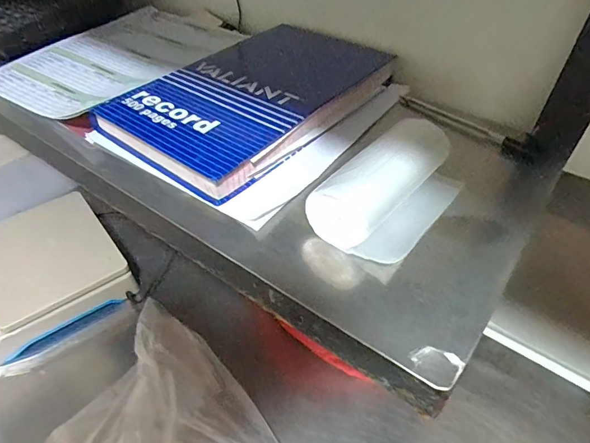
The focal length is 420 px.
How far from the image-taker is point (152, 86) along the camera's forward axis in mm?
409

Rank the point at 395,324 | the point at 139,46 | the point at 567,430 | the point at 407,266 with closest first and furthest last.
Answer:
1. the point at 395,324
2. the point at 407,266
3. the point at 567,430
4. the point at 139,46

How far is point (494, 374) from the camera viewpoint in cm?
55.5

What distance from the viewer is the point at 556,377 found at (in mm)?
564

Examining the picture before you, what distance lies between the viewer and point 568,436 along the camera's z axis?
523mm

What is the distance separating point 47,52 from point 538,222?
626 mm

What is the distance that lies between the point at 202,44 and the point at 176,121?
302mm

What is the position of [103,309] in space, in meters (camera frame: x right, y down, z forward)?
(-0.281, 0.130, 0.610)

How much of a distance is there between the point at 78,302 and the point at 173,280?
0.136m

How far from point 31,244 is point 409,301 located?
62.1 cm

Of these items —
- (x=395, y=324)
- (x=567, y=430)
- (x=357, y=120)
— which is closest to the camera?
(x=395, y=324)

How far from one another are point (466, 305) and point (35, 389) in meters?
0.958

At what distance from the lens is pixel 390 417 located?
52.4 centimetres

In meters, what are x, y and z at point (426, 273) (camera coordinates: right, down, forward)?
(0.093, 0.037, 0.304)

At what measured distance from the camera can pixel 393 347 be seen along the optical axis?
261 mm

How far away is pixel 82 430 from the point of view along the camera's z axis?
1.587 feet

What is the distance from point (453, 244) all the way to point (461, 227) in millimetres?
19

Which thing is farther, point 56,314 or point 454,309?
point 56,314

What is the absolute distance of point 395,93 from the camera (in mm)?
474

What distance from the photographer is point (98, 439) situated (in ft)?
1.547

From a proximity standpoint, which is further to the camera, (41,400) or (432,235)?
(41,400)

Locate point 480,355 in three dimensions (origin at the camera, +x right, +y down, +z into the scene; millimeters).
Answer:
(244, 177, 566)
